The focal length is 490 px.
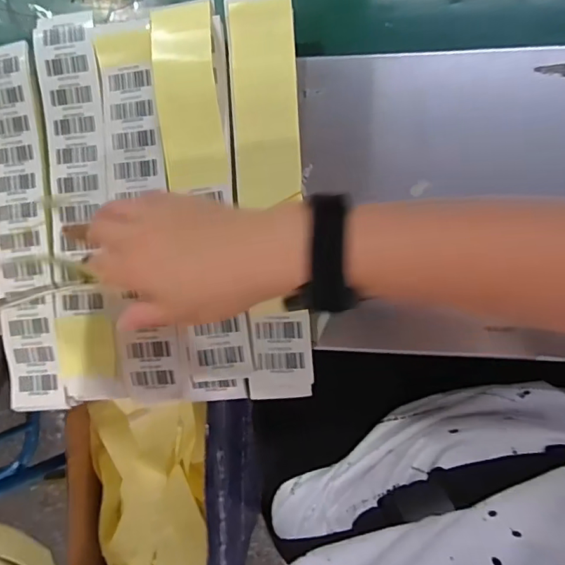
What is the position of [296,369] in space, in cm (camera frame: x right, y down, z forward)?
(1.1, 6.9, 40.6)

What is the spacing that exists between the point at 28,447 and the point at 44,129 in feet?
1.912

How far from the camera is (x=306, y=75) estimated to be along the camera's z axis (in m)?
0.393

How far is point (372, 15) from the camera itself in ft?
1.363

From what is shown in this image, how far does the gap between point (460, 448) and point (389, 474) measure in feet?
0.192

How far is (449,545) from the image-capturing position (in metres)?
0.318

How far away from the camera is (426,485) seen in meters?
0.381

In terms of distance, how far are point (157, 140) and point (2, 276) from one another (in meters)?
0.181

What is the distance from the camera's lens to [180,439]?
83.3cm

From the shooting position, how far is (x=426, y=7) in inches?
16.02

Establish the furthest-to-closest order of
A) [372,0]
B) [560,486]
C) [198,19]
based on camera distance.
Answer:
1. [372,0]
2. [198,19]
3. [560,486]

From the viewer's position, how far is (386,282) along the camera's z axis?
271mm

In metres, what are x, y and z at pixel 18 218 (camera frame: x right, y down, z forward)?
(-0.231, -0.057, 0.412)

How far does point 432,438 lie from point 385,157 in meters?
0.228

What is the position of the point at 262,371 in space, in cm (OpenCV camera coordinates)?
(-1.7, 7.2, 41.2)

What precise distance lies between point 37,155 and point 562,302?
405mm

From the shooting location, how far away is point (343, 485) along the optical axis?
427 mm

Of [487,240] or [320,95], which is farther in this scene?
[320,95]

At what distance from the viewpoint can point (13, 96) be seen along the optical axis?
402 millimetres

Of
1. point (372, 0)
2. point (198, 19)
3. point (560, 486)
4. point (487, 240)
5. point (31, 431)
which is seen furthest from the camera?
point (31, 431)

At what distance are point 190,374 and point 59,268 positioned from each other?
0.144 metres

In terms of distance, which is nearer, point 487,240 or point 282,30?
point 487,240

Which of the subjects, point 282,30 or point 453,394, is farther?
point 453,394
